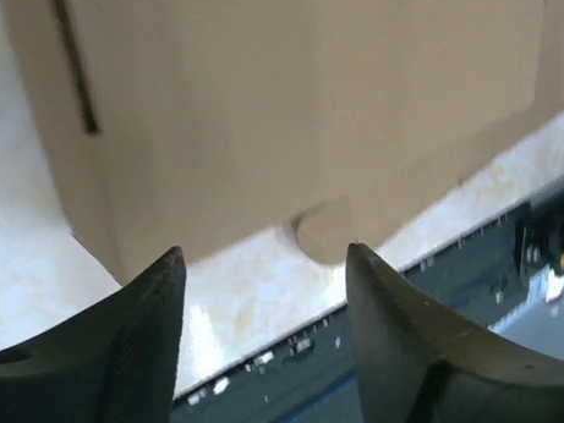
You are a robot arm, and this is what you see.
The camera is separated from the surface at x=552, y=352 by 63.6 centimeters.
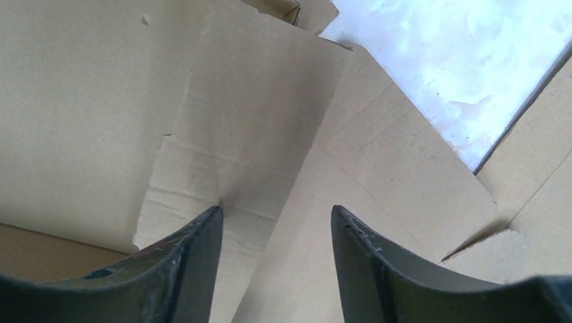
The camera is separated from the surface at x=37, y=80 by 17.7 centimeters.
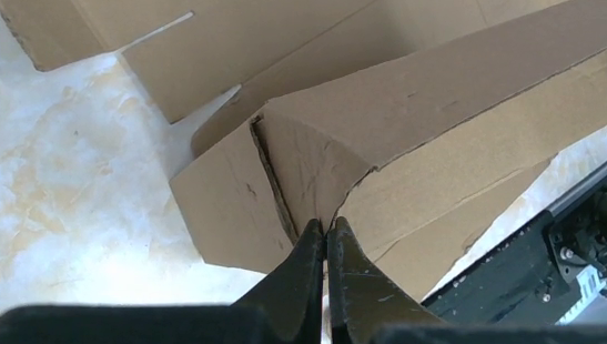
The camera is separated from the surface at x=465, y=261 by 45.2 centimeters.
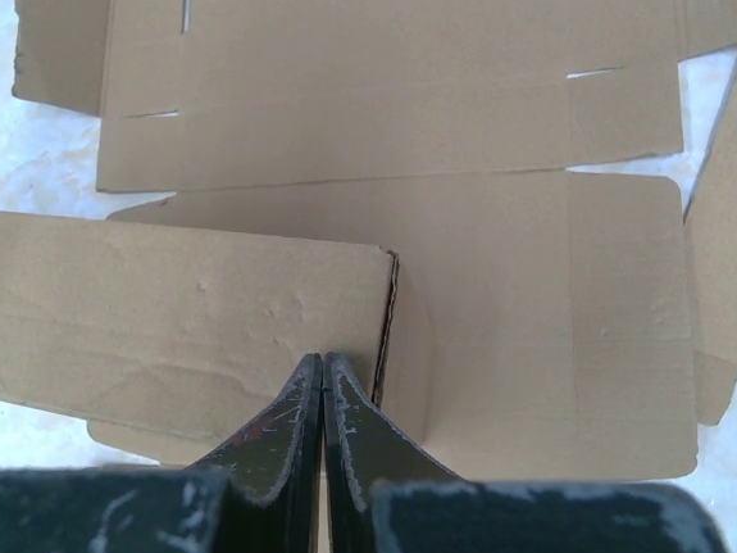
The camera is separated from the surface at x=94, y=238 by 17.0 centimeters.
